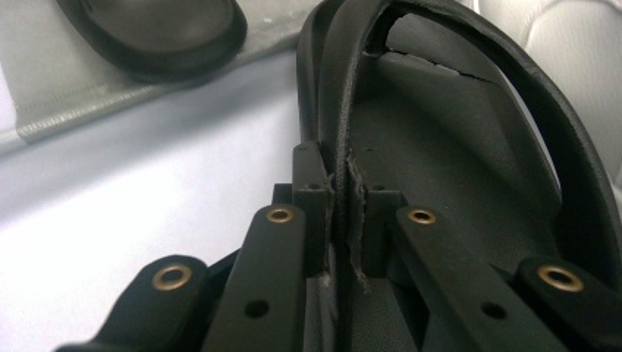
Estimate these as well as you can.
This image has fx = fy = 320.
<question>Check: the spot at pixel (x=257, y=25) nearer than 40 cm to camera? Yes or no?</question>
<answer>yes</answer>
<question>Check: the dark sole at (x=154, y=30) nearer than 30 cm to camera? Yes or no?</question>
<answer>yes</answer>
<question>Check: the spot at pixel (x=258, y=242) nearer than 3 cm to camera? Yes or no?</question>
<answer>no</answer>
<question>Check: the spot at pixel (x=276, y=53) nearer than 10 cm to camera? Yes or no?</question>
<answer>no</answer>
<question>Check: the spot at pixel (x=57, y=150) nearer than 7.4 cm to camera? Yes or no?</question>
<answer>no</answer>
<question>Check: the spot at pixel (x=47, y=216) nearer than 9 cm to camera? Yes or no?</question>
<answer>no</answer>
